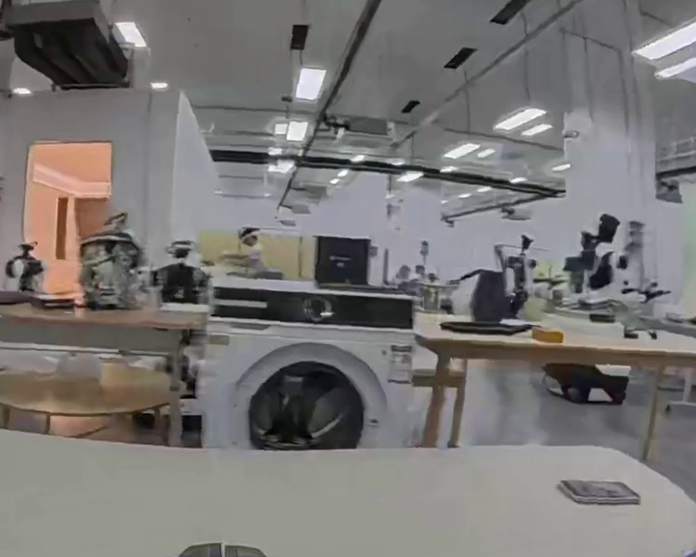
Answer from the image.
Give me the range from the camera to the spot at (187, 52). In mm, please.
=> 8108 mm.
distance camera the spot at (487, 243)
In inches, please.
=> 321.0 in.
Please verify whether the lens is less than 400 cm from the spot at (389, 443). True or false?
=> True.
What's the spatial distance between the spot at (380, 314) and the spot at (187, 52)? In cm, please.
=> 826.1 cm.
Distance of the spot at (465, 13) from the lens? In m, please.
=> 7.725 m.
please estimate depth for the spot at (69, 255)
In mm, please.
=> 6150 mm.
